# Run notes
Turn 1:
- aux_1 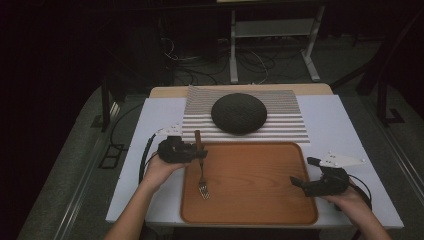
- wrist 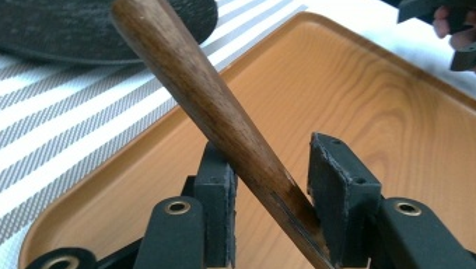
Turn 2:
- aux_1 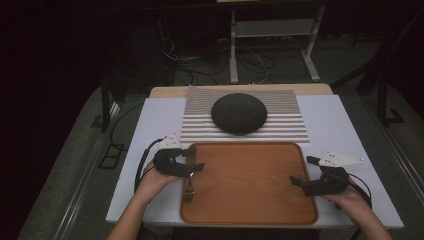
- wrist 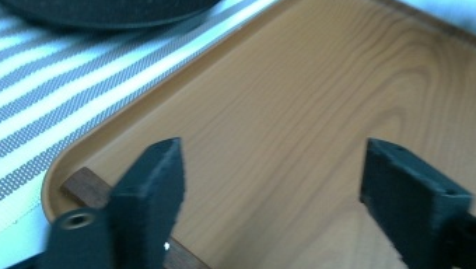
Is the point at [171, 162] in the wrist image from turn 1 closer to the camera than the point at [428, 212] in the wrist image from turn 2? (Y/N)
N
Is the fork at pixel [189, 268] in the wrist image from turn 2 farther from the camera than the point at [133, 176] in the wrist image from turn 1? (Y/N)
N
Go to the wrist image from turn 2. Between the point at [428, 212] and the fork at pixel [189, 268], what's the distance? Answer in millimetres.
101 mm
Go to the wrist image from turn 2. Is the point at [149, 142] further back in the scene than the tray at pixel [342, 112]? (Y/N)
N
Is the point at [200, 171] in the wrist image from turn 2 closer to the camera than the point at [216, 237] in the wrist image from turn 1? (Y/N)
N
